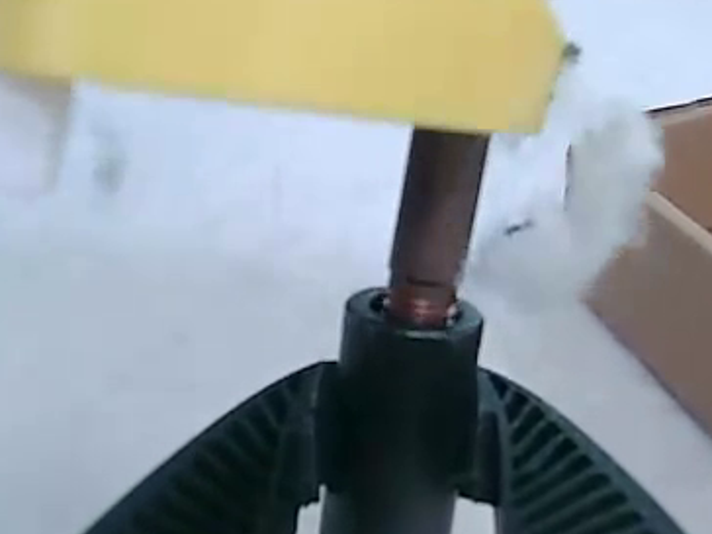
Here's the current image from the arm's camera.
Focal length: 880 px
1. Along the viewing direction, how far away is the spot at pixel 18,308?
0.232 metres
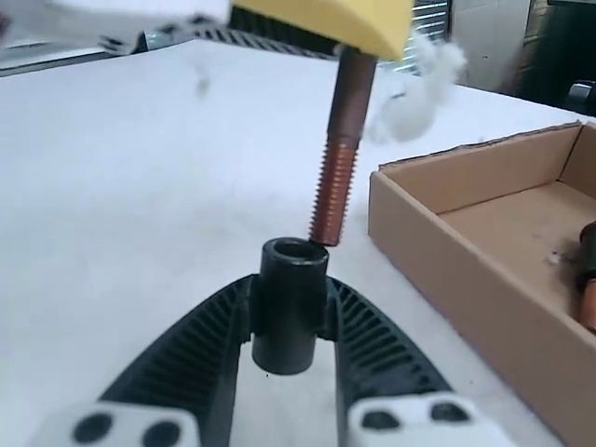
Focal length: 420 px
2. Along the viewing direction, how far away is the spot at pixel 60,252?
0.226 metres
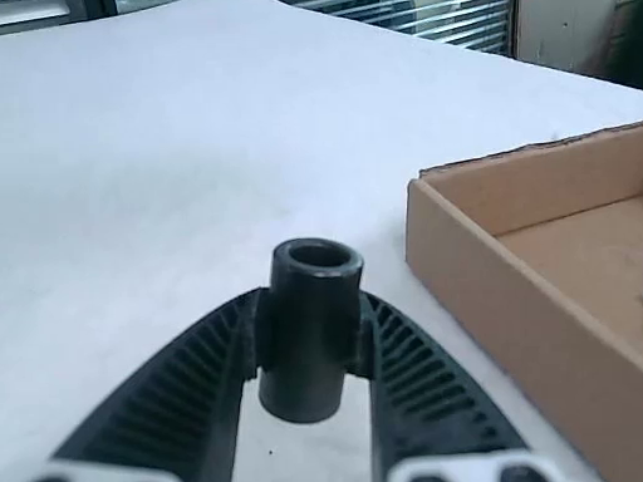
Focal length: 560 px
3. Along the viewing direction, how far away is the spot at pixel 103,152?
0.335 metres
